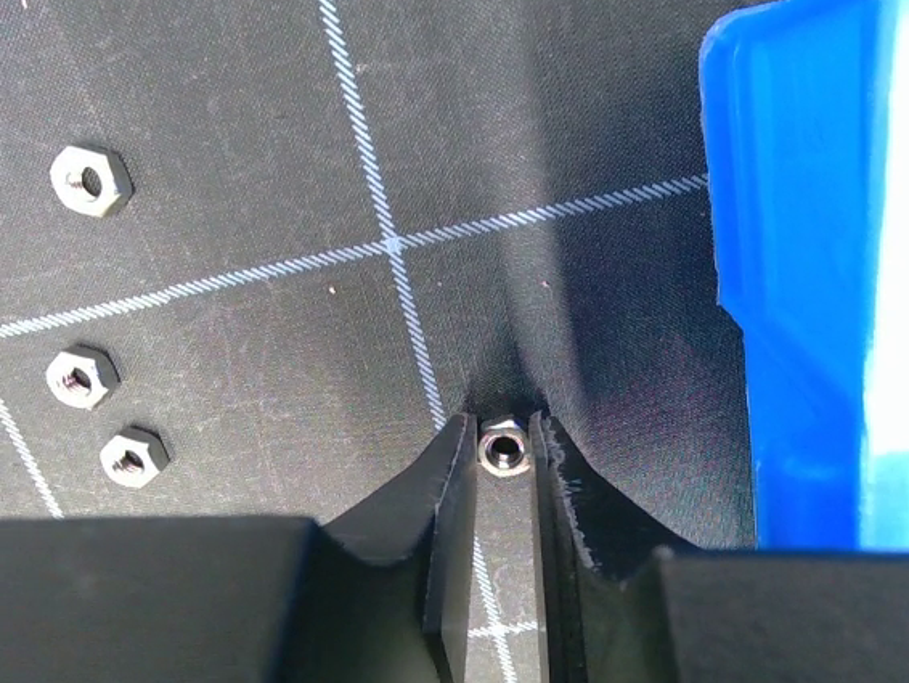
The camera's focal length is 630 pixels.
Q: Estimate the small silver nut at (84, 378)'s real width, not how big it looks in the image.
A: Approx. 0.015 meters
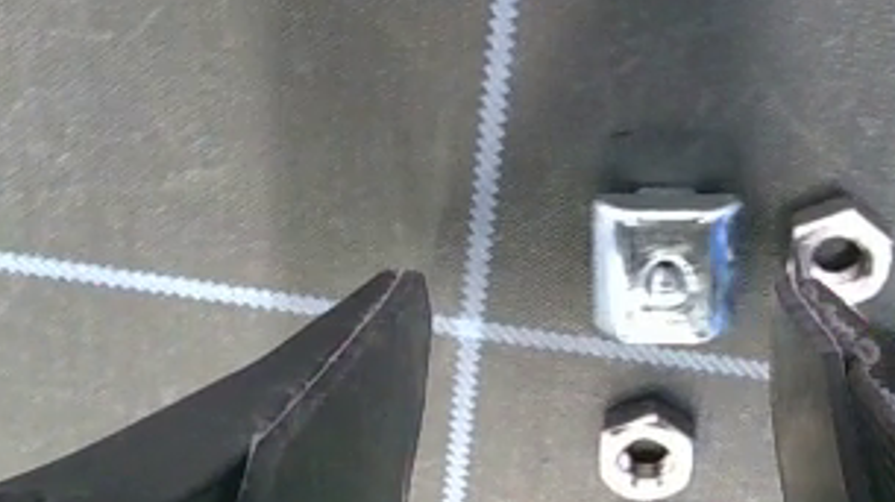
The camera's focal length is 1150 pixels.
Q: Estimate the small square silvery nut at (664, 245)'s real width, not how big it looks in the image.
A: Approx. 0.019 meters
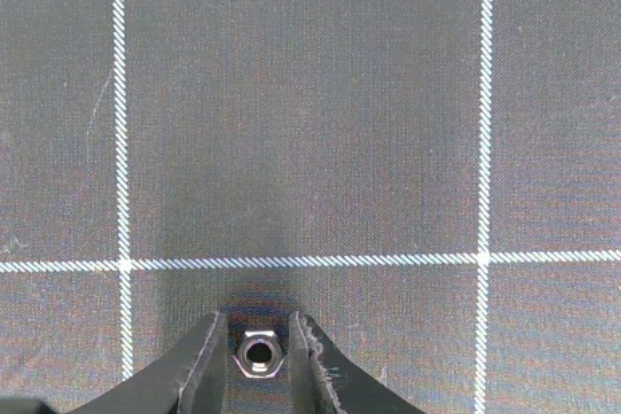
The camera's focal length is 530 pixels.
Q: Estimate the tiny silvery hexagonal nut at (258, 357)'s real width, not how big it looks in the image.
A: Approx. 0.014 meters
